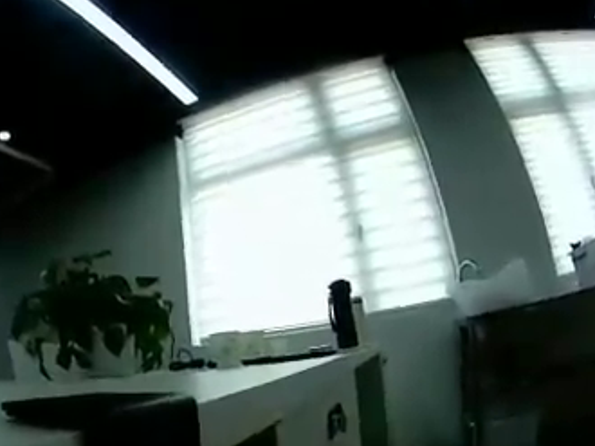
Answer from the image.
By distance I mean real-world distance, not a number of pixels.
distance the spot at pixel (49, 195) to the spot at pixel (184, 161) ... 5.2 ft
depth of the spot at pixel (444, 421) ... 6.0 ft
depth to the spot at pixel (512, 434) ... 4.8 ft
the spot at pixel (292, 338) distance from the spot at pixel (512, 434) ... 4.6 ft
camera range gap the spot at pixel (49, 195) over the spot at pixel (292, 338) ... 3.2 ft
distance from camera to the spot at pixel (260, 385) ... 0.6 ft
